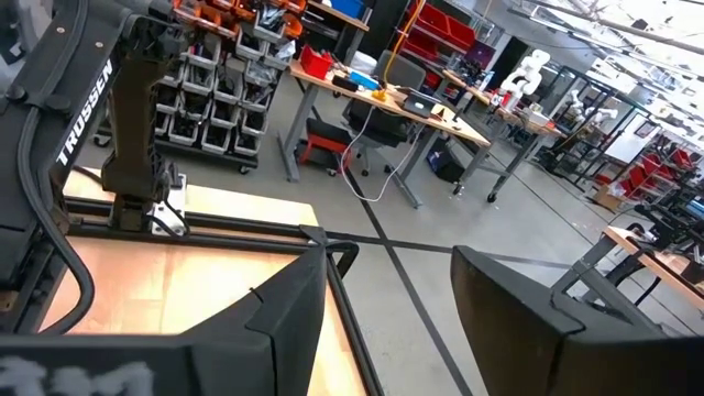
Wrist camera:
### Checking: how far is the point at <506, 91> from the point at <44, 112>? [meters]
3.76 m

### Checking: how far is the point at <578, 166> from the point at <168, 103>? [meters]
5.80 m

### Checking: how far is the point at <300, 154> from the point at <167, 131>? [meters]
0.97 m

### What is the depth value of the point at <168, 103>? [meters]
2.01 m

### Quick one: how much further out is the point at <578, 166> than the point at <506, 91>? [meters]
2.13 m

### How far does the camera sit from the point at <44, 112>? [meters]
0.23 m

### What is the depth value of the point at <167, 131>? [meters]
2.06 m

